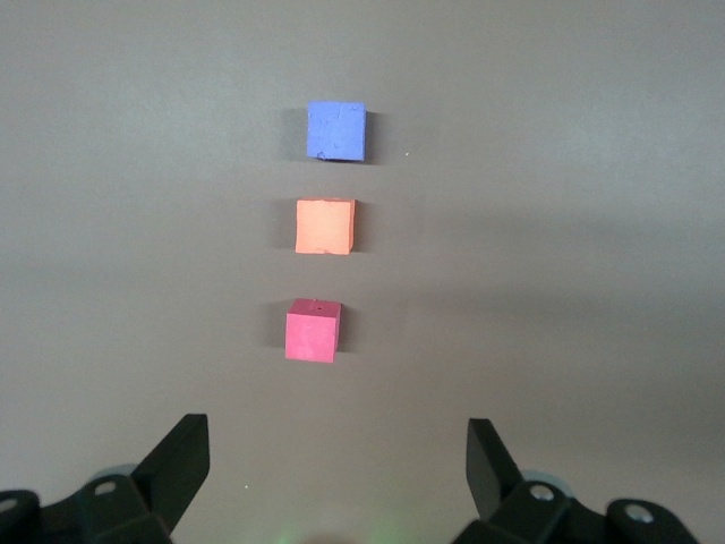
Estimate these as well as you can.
the spot at pixel (677,486) vs the spot at pixel (641,213) nearer: the spot at pixel (641,213)
range to the spot at pixel (409,481): 64 centimetres
straight-line distance the spot at pixel (165,383) to the spot at pixel (409,481): 38 centimetres
camera range to the spot at pixel (689,58): 50 centimetres
camera depth of the spot at pixel (84,201): 56 centimetres
